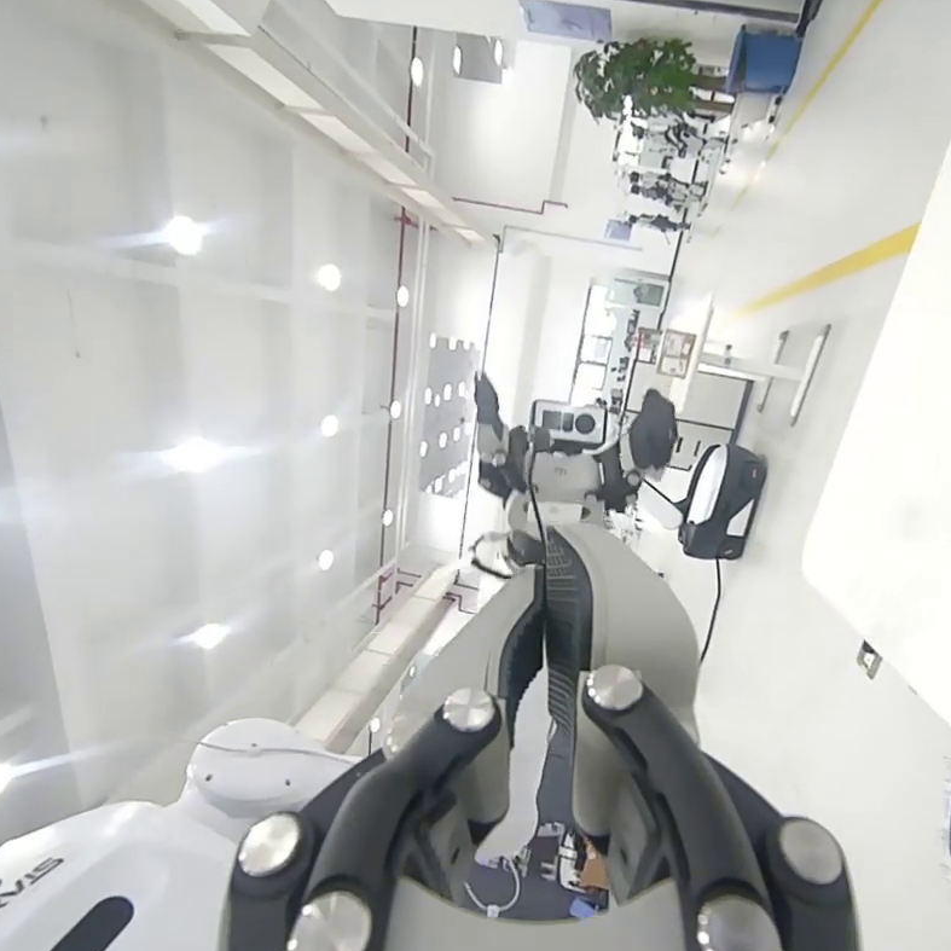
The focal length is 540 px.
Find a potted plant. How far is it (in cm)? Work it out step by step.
Location: (660, 77)
Edge pixels: (575, 82), (708, 73)
Size in the image = √((708 - 575)² + (82 - 73)²) = 133 px
Real size ≈ 110.7 cm
Depth = focal length × real size / size in the image = 540 × 110.7 / 133 = 449.5 cm
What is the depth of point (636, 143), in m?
5.830
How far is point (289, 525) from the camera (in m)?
6.481
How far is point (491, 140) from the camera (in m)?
6.894
